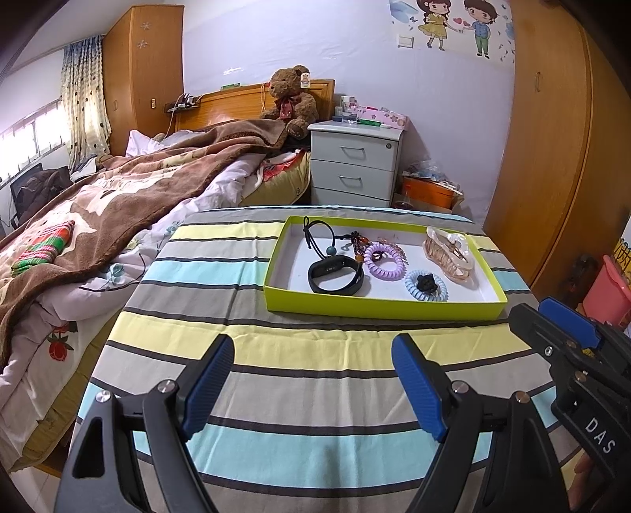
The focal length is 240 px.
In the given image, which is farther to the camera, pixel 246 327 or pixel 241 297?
pixel 241 297

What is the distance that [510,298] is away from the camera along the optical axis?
259mm

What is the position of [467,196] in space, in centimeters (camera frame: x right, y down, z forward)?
(95.6, -46.2, 121.7)

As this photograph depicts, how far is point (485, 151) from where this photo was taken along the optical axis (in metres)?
1.012

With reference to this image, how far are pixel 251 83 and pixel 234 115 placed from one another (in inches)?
11.37

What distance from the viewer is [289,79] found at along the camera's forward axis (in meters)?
0.953

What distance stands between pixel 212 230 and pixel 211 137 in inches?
41.37

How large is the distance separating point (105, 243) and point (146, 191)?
1.216ft

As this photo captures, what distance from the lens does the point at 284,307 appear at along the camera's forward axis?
24.4cm

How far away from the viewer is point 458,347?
0.211 m

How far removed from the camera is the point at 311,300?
0.758ft

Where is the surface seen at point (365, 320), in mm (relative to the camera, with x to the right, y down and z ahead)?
(56, 50, 243)

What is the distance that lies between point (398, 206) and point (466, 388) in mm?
1178

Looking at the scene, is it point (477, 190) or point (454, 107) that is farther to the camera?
point (477, 190)

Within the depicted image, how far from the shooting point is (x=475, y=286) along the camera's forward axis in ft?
0.922

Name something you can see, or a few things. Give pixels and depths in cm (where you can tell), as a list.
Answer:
- light blue spiral hair tie [426, 285]
- bead [331, 251]: 30.7 cm
- black wristband [335, 275]: 29.1 cm
- lime-green tray [382, 308]: 22.8 cm
- brown blanket [118, 205]: 56.3 cm
- beaded charm [357, 246]: 32.2 cm

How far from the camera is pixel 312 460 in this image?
5.48 inches

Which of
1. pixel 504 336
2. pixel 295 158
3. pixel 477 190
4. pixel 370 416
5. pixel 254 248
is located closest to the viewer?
pixel 370 416
